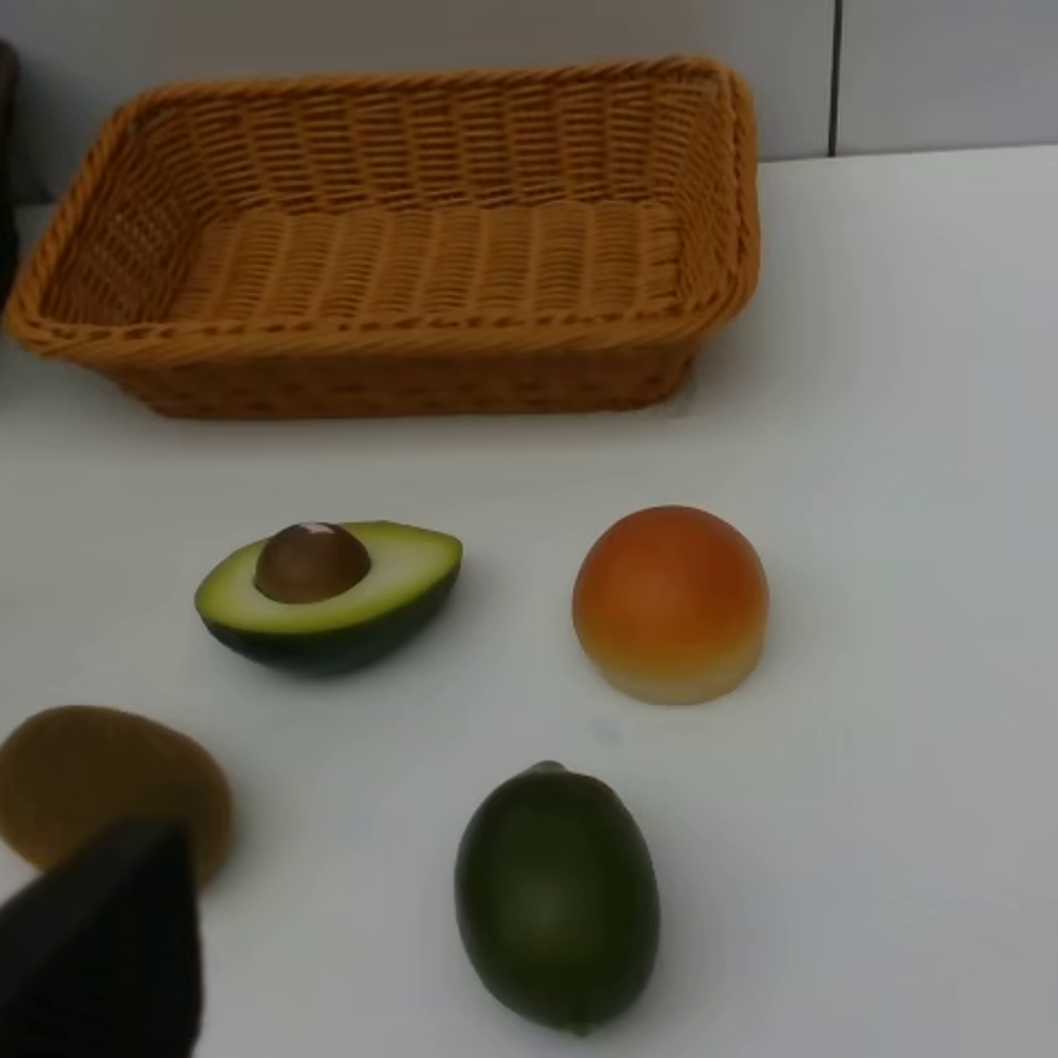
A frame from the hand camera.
nearer item, the green fruit vs the avocado:
green fruit
length estimate for the orange basket (millimeters):
298
Euclidean distance the green fruit located at (560, 893) to the orange basket located at (397, 245) (millimeters):
398
